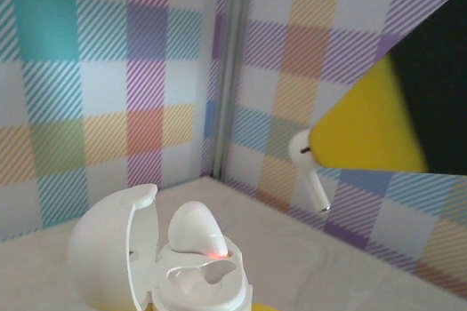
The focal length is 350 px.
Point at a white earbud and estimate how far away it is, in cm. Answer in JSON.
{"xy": [195, 232], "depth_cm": 8.4}
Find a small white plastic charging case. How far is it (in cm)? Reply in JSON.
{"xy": [120, 274], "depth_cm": 5.9}
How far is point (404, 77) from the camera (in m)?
0.094
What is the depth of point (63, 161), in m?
0.575
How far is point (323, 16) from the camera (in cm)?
61.6
